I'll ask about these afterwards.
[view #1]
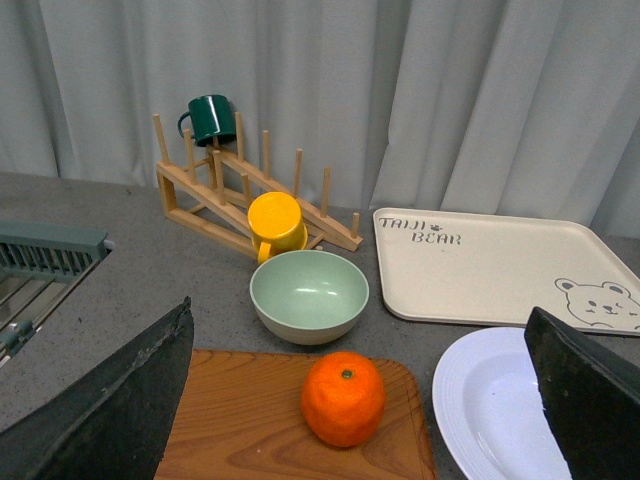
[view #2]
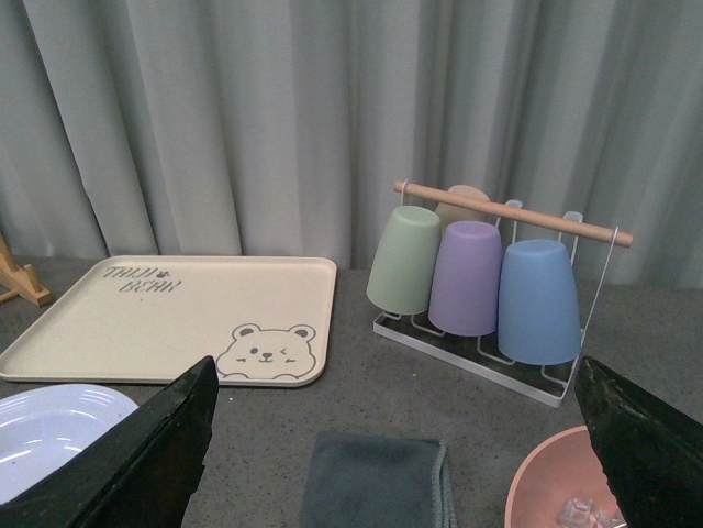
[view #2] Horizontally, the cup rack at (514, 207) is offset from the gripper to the right.
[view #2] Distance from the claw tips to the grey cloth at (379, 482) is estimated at 306 mm.
